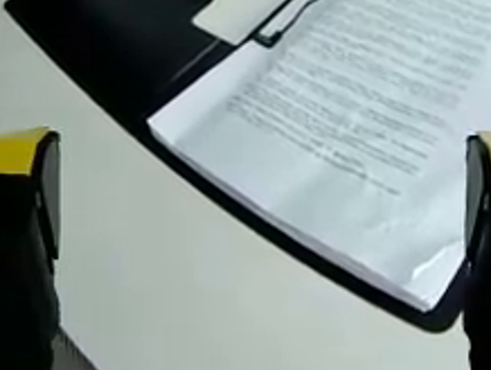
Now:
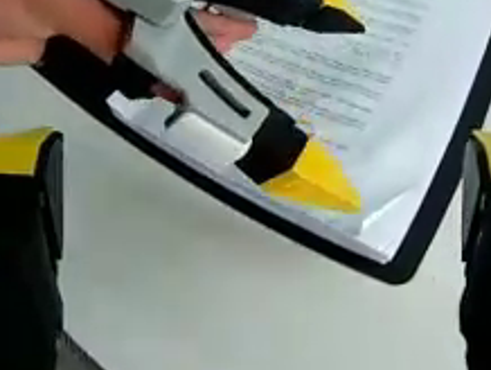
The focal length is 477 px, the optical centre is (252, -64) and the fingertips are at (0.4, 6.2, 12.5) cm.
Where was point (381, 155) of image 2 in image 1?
[434, 203]
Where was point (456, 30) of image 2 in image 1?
out of view
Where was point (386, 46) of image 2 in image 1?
[443, 88]
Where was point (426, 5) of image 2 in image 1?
[484, 48]
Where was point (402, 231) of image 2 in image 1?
[446, 281]
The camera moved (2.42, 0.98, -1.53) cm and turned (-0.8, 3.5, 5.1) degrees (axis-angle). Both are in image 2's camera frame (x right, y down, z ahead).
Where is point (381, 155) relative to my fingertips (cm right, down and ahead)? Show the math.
Match in image 1: (434, 203)
Lens distortion: too large to triangulate
Estimated depth ≈ 24.1 cm
Right of the camera ≈ 7.2 cm
Down from the camera ≈ 12.2 cm
Offset = (right, down, depth) − fingertips = (7.2, 12.2, 24.1) − (0.4, 6.2, 12.5) = (6.8, 6.0, 11.6) cm
Between the fingers? no
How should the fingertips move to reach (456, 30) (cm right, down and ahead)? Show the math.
Match in image 1: out of view, so can't triangulate
Estimated depth ≈ 31.2 cm
Right of the camera ≈ 14.4 cm
Down from the camera ≈ 6.6 cm
Offset = (right, down, depth) − fingertips = (14.4, 6.6, 31.2) − (0.4, 6.2, 12.5) = (14.0, 0.4, 18.7) cm
Between the fingers? no
